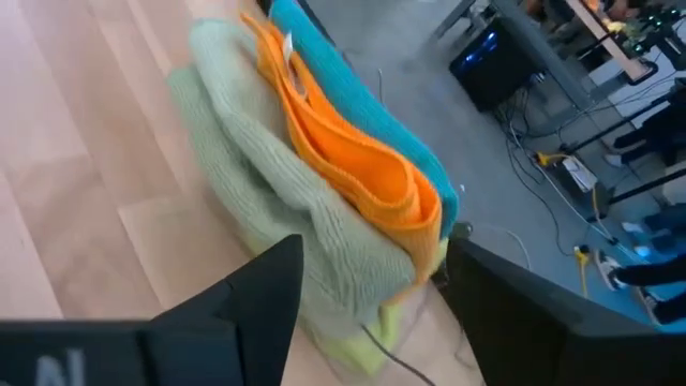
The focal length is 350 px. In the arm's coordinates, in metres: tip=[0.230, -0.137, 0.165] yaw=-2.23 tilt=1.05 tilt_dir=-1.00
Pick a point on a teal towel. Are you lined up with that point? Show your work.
Teal towel: at (354, 101)
Where the gripper would land if lowered vertically: (223, 348)
Error right in the picture ≈ 0.001 m
Error up in the picture ≈ 0.085 m
Picture right, in the arm's axes = (cos(yaw), sin(yaw)) = (cos(-2.23), sin(-2.23)) = (-0.612, -0.790)
Picture up, in the arm's axes = (-sin(yaw), cos(yaw)) = (0.790, -0.612)
Move = error right · picture right + error up · picture up = 0.001 · (-0.612, -0.790) + 0.085 · (0.790, -0.612) = (0.067, -0.053) m
New position = tip + move = (0.230, -0.137) + (0.067, -0.053) = (0.297, -0.190) m
Length of the move = √(0.067² + (-0.053)²) = 0.085 m
Lined up (within 0.02 m)? 0.085 ≥ 0.02, so no
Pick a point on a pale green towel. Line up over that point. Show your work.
Pale green towel: at (234, 110)
Where the gripper would land if lowered vertically: (223, 348)
Error right in the picture ≈ -0.047 m, after correcting for the viewing angle (in raw pixels, the point is right of the landing spot)
Error up in the picture ≈ 0.079 m
Picture right, in the arm's axes = (cos(yaw), sin(yaw)) = (cos(-2.23), sin(-2.23)) = (-0.612, -0.790)
Picture up, in the arm's axes = (-sin(yaw), cos(yaw)) = (0.790, -0.612)
Move = error right · picture right + error up · picture up = -0.047 · (-0.612, -0.790) + 0.079 · (0.790, -0.612) = (0.091, -0.011) m
New position = tip + move = (0.230, -0.137) + (0.091, -0.011) = (0.321, -0.148) m
Length of the move = √(0.091² + (-0.011)²) = 0.092 m
Lined up to begin with (within 0.02 m)? 0.092 ≥ 0.02, so no
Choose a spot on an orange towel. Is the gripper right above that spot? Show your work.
Orange towel: at (368, 172)
Where the gripper would land if lowered vertically: (223, 348)
Error right in the picture ≈ 0.009 m
Error up in the picture ≈ 0.045 m
Picture right, in the arm's axes = (cos(yaw), sin(yaw)) = (cos(-2.23), sin(-2.23)) = (-0.612, -0.790)
Picture up, in the arm's axes = (-sin(yaw), cos(yaw)) = (0.790, -0.612)
Move = error right · picture right + error up · picture up = 0.009 · (-0.612, -0.790) + 0.045 · (0.790, -0.612) = (0.030, -0.035) m
New position = tip + move = (0.230, -0.137) + (0.030, -0.035) = (0.260, -0.172) m
Length of the move = √(0.030² + (-0.035)²) = 0.046 m
Lined up (within 0.02 m)? 0.046 ≥ 0.02, so no
